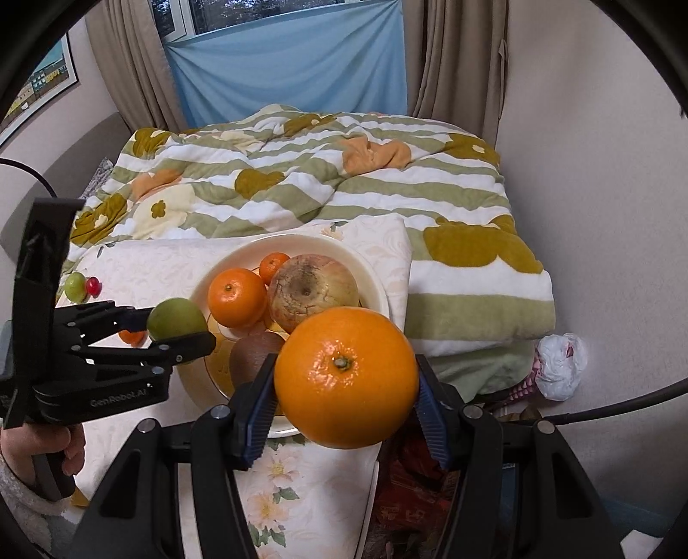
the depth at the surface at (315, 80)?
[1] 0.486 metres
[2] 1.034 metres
2
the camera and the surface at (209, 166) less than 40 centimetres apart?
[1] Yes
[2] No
2
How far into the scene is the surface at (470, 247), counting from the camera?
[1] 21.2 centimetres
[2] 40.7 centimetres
2
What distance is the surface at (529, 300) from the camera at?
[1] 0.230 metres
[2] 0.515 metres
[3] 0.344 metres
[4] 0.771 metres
3
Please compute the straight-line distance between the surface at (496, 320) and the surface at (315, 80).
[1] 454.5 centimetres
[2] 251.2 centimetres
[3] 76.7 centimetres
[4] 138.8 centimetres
4
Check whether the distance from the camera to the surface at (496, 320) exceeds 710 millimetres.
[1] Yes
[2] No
2
